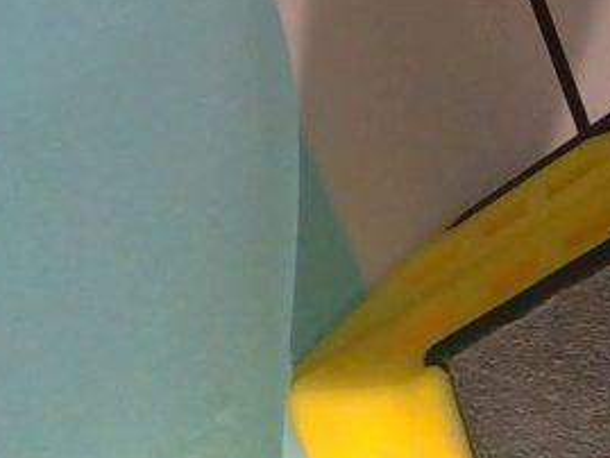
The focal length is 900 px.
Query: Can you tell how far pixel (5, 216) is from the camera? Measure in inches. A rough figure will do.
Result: Its depth is about 4 inches.
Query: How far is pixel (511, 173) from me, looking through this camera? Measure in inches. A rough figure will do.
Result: Roughly 6 inches from the viewpoint.
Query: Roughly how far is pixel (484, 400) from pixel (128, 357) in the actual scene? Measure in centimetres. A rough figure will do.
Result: 5 centimetres or so.
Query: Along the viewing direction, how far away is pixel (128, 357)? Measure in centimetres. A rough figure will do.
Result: It's about 12 centimetres away.
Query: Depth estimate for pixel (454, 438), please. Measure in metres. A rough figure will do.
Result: That's 0.10 metres.
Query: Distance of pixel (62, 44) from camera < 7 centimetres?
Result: Nope.
